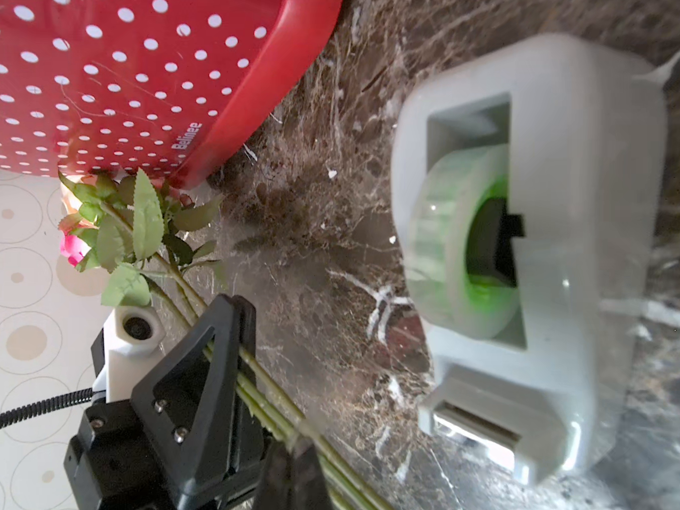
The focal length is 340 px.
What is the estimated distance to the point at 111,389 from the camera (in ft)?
0.621

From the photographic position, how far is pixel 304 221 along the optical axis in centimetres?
23.3

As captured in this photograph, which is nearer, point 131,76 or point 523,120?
point 523,120

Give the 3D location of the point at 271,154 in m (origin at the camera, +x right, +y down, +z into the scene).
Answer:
(-0.053, -0.071, 0.253)

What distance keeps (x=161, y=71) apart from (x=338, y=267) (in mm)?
141

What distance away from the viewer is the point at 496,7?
0.136 metres

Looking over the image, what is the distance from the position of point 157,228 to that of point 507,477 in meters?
0.221

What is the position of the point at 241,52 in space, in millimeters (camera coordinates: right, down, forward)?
(-53, -99, 174)

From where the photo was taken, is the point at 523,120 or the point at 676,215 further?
the point at 676,215

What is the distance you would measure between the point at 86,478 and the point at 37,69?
0.586 feet

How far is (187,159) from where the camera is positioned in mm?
277

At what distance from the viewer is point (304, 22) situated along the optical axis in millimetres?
166

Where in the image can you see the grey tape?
(541, 256)

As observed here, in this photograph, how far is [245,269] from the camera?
0.309 meters

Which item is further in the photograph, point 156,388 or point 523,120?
point 156,388

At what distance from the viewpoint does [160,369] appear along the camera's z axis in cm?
16.9

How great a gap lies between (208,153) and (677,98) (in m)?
0.250

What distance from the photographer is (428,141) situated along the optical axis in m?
0.107
